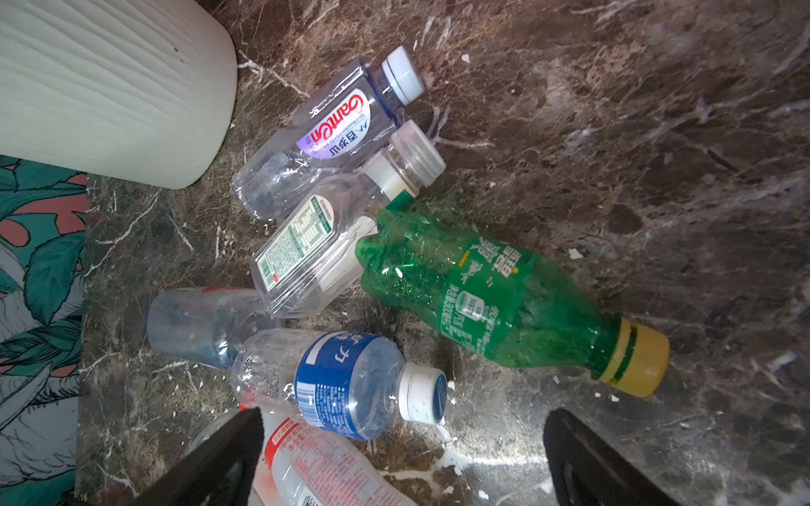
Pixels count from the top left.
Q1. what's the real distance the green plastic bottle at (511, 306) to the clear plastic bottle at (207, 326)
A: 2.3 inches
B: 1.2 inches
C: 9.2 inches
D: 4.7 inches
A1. C: 9.2 inches

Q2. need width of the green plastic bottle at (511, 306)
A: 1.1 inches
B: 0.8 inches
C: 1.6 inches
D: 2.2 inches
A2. D: 2.2 inches

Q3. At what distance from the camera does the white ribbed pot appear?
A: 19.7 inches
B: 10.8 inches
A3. B: 10.8 inches

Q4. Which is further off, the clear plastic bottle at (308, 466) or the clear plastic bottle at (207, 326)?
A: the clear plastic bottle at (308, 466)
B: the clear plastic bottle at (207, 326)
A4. B: the clear plastic bottle at (207, 326)

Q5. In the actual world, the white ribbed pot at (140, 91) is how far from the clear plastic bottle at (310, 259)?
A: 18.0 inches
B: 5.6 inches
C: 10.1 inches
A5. C: 10.1 inches

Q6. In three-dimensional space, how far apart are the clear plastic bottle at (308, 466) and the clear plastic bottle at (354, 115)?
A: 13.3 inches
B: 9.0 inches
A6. B: 9.0 inches

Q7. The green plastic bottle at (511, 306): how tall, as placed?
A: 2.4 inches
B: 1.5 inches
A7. A: 2.4 inches

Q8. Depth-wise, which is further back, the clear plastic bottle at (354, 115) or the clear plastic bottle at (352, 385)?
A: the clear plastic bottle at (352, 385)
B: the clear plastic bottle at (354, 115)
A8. B: the clear plastic bottle at (354, 115)

